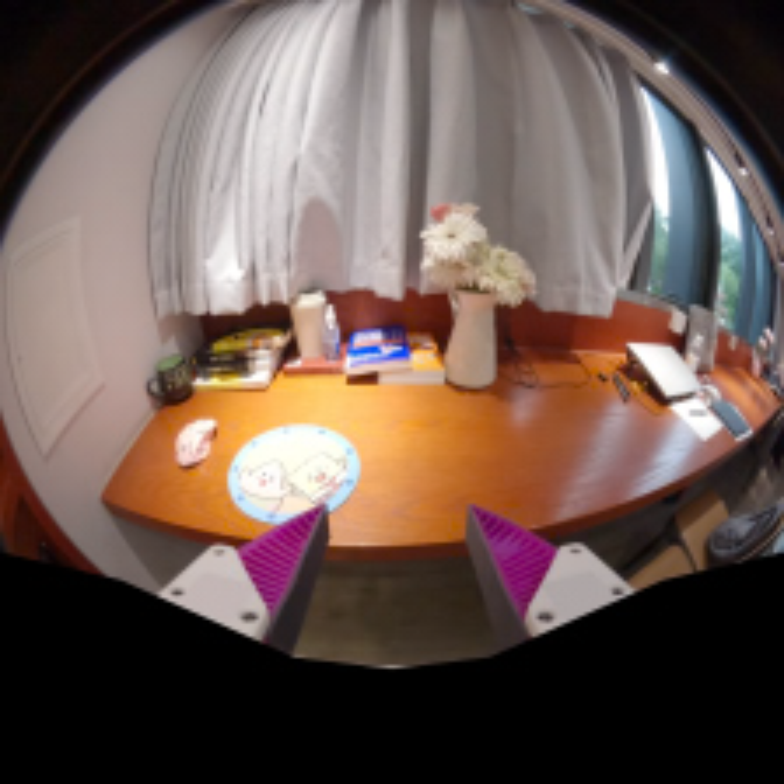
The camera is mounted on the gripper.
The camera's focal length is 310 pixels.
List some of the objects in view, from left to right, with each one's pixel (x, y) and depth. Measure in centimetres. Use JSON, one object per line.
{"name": "dark green mug", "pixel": [173, 379], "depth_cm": 57.3}
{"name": "pink cloth scrunchie", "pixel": [190, 442], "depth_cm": 45.0}
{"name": "round blue placemat", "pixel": [281, 474], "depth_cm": 45.0}
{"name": "white cup", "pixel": [306, 309], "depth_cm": 66.9}
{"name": "clear plastic bottle", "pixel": [330, 337], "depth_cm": 69.6}
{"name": "blue book", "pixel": [386, 348], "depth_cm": 72.2}
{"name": "white flower", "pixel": [442, 271], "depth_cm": 55.6}
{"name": "white flower", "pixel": [453, 239], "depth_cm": 49.4}
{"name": "white vase", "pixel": [470, 355], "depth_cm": 64.6}
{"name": "white flower", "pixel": [502, 271], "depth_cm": 51.0}

